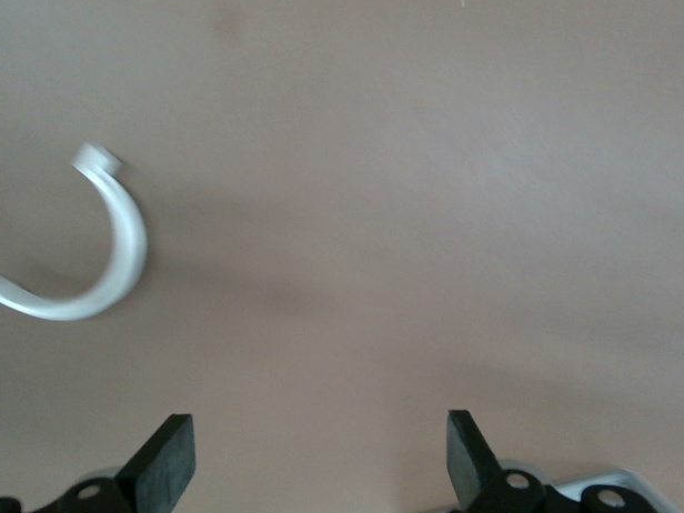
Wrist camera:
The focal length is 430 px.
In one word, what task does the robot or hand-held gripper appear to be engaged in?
Unclear
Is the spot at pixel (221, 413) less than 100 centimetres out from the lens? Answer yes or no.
Yes
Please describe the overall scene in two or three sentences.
A curved white object, shaped rather like a hook, is partly visible at the left against a plain beige-grey surface. Two black gripper fingers extend into view at the bottom left and bottom right, with nothing held between them. Soft shadows fall across the surface, and the image is slightly blurred.
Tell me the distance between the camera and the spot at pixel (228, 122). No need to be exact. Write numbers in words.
Forty-one centimetres
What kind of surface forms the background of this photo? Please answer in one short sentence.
The background is a plain, smooth-looking beige-grey surface.
